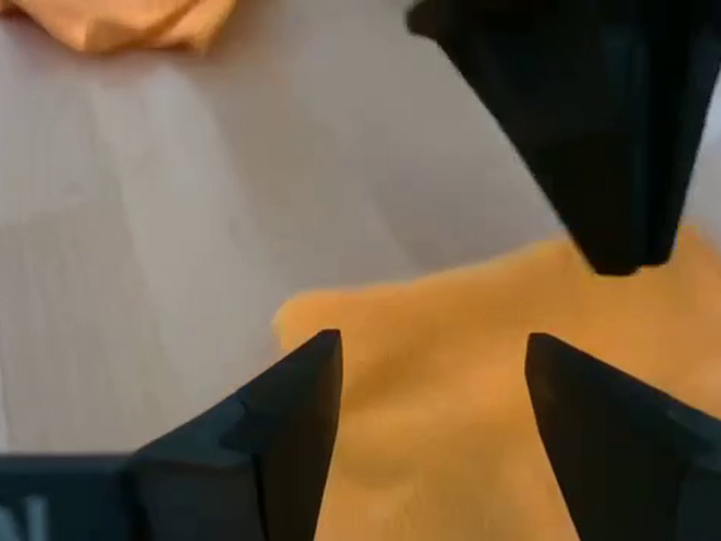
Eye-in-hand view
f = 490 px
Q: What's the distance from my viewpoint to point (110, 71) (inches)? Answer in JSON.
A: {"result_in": 9.5}
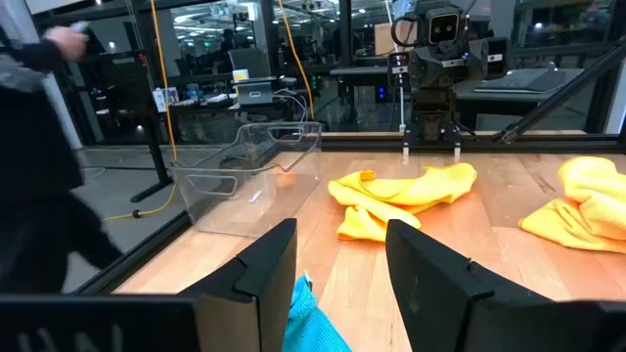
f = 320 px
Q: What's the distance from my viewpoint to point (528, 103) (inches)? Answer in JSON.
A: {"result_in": 34.3}
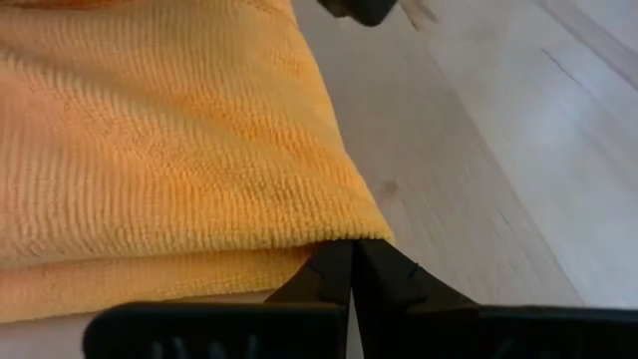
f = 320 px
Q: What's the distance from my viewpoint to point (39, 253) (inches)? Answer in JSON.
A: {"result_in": 3.3}
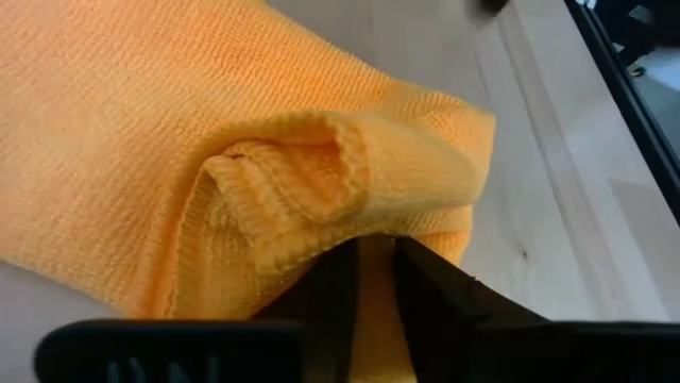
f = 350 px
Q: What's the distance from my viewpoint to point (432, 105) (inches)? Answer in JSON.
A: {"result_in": 4.6}
